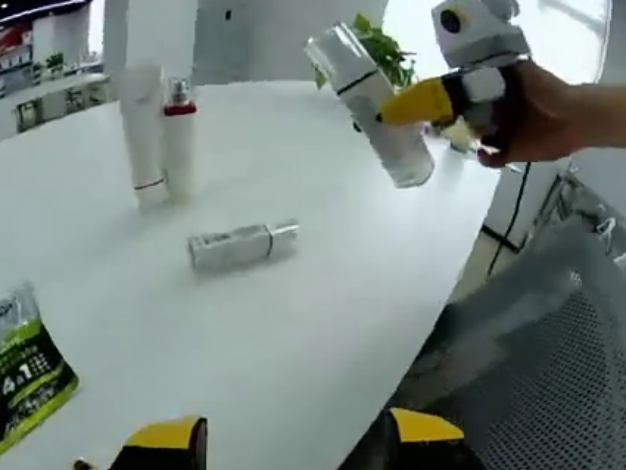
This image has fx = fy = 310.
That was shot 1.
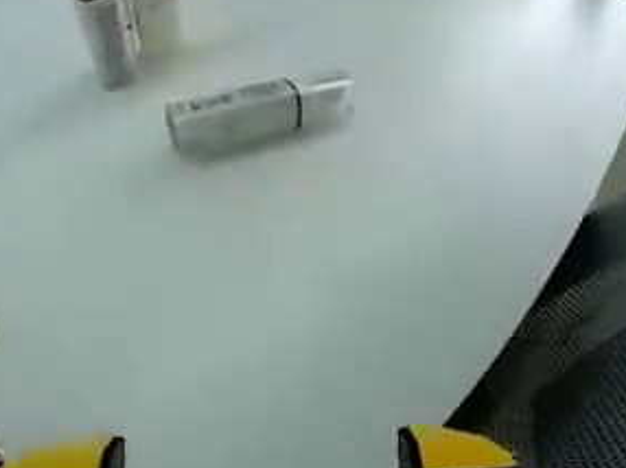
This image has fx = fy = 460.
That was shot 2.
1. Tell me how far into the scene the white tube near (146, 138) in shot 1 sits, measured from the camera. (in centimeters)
29.8 centimetres
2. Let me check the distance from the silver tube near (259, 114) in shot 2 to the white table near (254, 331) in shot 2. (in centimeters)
13.8 centimetres
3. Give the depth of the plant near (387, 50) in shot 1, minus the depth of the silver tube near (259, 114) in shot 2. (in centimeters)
57.9 centimetres
